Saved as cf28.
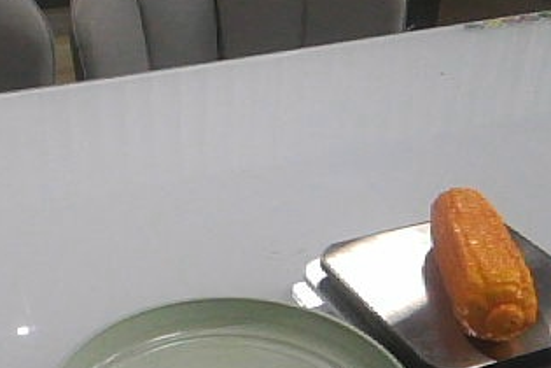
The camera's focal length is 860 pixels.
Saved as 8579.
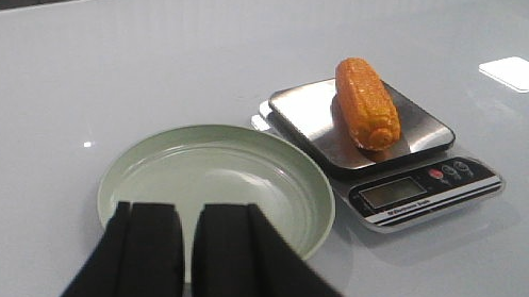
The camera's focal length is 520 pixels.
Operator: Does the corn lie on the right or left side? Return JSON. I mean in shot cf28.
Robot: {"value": "right"}
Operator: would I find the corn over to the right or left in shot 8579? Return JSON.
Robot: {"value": "right"}
